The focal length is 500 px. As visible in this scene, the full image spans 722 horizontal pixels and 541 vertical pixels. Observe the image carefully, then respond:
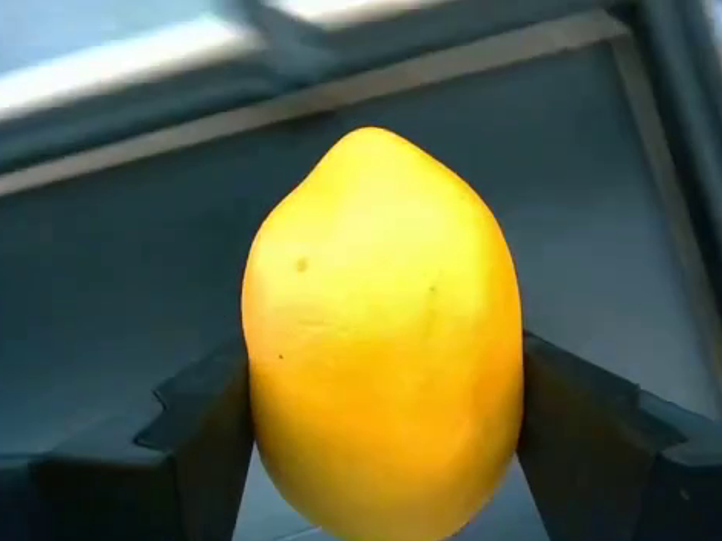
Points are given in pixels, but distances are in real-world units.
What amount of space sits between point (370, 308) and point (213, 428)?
0.098 ft

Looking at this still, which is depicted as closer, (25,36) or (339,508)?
(339,508)

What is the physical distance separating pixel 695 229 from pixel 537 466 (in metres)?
0.160

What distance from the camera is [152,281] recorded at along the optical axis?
8.44 inches

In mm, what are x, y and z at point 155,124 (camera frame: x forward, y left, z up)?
(214, 90, 63)

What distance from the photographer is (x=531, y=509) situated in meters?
0.198

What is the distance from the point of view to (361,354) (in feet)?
0.263

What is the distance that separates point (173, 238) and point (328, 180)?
0.143 metres

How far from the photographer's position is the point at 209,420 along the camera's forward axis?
0.225 feet

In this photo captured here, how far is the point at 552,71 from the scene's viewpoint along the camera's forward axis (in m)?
0.210

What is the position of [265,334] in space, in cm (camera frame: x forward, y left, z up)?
(8.7, 1.7, -1.1)

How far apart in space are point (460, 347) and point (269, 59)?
0.557 ft

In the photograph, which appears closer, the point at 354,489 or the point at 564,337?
the point at 354,489

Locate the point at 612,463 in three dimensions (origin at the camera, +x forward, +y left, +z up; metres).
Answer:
(0.068, -0.034, -0.026)

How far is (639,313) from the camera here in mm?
200

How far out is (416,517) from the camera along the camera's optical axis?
85 mm

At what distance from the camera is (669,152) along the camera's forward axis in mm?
203

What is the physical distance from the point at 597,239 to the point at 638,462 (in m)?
0.158

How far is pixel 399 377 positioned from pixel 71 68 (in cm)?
22.3

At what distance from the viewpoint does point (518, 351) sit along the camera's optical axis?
90 millimetres

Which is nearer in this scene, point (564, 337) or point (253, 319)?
point (253, 319)
